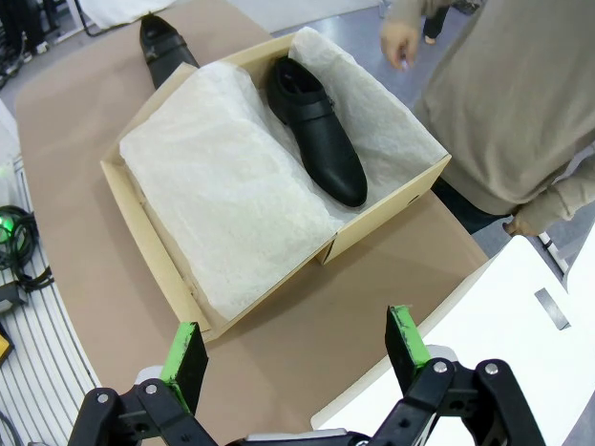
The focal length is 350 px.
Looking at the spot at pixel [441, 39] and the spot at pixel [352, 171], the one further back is the spot at pixel [441, 39].
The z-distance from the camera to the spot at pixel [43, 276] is 0.56 metres.
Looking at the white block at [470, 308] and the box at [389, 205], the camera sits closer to the white block.
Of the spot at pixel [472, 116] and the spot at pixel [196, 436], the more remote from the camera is the spot at pixel [472, 116].
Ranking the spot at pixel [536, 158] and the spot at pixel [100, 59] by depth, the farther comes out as the spot at pixel [100, 59].
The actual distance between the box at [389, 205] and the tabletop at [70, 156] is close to 0.56 metres.
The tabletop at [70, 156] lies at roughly 0.54 metres from the camera.
